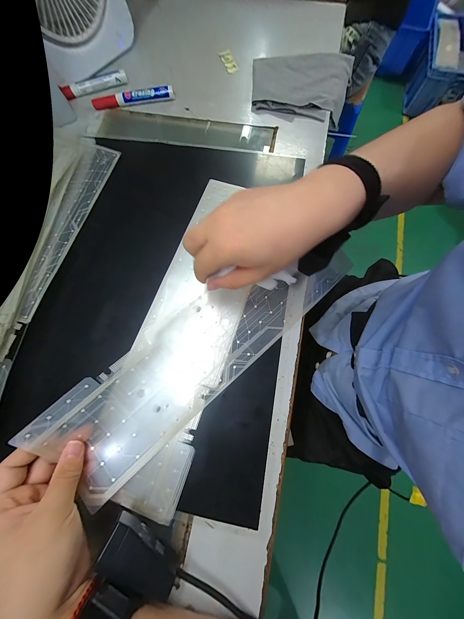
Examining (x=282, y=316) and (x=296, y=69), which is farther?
(x=296, y=69)

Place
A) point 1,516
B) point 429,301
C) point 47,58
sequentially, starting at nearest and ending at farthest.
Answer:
point 1,516, point 429,301, point 47,58

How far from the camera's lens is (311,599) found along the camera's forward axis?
0.81m

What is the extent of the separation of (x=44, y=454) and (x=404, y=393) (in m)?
0.38

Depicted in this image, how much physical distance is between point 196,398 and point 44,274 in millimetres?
251

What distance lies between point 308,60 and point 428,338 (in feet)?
1.66

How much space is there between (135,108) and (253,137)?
221 millimetres

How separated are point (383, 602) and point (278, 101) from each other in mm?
1738

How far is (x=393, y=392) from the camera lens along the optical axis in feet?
0.81

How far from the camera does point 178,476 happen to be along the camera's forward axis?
0.22 meters

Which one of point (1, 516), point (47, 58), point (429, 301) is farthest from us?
point (47, 58)

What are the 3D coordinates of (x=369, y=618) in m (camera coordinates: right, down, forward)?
(0.595, 1.343, 0.869)

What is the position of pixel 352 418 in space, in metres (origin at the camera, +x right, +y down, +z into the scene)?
(0.224, 0.204, 0.373)

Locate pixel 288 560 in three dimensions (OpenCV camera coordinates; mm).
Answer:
(246, 1085, 865)

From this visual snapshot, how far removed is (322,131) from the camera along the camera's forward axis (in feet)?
1.08

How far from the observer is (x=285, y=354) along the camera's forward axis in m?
0.24

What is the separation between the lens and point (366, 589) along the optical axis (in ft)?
3.01

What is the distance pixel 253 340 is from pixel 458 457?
0.644ft

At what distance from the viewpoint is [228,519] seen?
0.685 ft

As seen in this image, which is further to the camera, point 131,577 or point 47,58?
point 47,58

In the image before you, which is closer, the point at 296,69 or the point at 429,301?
the point at 429,301

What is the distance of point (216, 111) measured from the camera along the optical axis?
1.126ft

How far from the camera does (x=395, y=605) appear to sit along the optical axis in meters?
0.77
